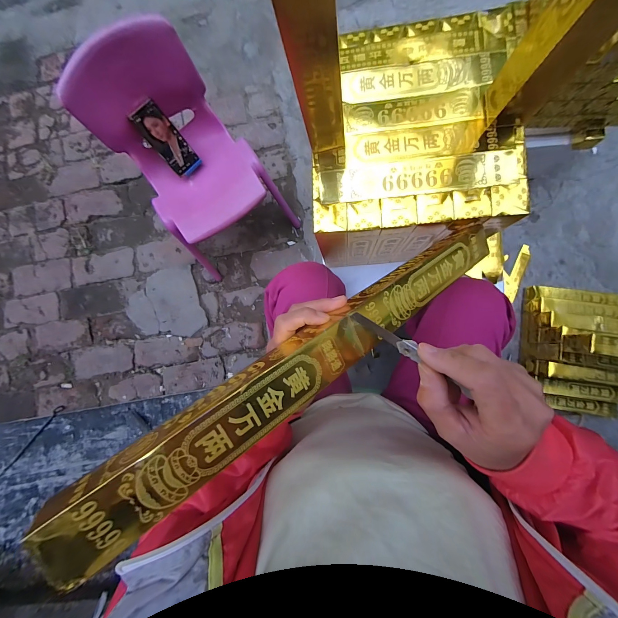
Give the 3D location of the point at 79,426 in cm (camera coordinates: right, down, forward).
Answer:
(-79.7, 40.7, 98.7)

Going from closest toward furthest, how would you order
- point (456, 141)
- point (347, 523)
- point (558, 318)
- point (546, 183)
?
1. point (347, 523)
2. point (456, 141)
3. point (558, 318)
4. point (546, 183)

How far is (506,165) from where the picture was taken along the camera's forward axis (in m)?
0.332

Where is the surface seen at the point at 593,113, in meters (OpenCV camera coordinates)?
(0.600, -0.411, 0.599)

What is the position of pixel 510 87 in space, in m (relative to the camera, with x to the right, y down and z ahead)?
(0.207, -0.227, 0.292)

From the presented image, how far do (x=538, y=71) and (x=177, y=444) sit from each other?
1.405 ft

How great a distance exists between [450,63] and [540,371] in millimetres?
738

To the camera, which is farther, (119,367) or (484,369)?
(119,367)

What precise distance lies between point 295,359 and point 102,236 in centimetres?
115.5

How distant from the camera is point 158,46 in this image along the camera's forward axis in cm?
57.4

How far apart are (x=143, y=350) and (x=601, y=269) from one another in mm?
1448

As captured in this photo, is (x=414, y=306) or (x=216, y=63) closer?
(x=414, y=306)

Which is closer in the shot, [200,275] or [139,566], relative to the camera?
[139,566]

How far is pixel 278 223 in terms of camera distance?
3.180ft

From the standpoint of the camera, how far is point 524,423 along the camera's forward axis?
17.0cm

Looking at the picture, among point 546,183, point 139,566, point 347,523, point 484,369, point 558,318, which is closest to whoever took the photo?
point 484,369

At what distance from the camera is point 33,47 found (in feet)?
3.509

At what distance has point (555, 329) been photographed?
2.256 feet

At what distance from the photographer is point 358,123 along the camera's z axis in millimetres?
352

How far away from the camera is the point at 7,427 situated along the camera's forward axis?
0.992m

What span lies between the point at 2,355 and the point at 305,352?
1.383m

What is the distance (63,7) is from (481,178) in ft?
5.534

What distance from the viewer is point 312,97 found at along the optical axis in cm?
27.0
